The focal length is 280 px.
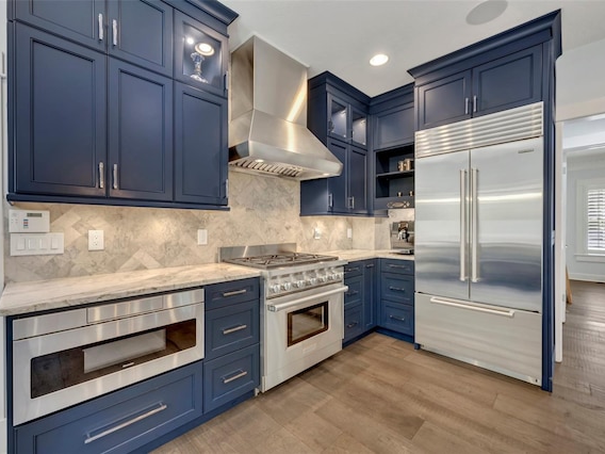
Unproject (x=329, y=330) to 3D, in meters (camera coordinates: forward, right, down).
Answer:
(2.68, 0.26, 0.99)

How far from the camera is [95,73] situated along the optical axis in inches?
64.8

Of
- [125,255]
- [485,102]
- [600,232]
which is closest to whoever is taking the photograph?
[125,255]

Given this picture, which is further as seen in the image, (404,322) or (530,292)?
(404,322)

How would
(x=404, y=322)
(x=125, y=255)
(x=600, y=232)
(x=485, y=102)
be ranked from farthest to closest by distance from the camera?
(x=600, y=232)
(x=404, y=322)
(x=485, y=102)
(x=125, y=255)

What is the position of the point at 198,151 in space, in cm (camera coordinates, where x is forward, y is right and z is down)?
(212, -78, -56)

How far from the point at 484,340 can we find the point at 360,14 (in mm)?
2923

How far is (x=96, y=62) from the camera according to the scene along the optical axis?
1.65 m

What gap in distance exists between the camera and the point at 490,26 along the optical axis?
2.28m

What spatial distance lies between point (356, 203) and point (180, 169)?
7.07 ft

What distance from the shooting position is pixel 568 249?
269 inches

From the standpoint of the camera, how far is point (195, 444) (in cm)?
171

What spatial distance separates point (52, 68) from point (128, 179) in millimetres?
660

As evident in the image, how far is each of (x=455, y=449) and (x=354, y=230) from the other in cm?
280

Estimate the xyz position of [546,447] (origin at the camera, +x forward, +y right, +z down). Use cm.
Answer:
(168, 145, 130)

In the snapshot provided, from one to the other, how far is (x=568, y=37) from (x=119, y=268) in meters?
4.13

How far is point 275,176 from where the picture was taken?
308cm

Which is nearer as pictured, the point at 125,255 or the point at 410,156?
the point at 125,255

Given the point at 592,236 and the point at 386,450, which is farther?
the point at 592,236

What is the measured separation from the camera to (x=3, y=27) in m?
1.60

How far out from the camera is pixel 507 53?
2.42 metres

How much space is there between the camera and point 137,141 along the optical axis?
1.82 m

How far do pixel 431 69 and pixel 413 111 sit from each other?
49 cm
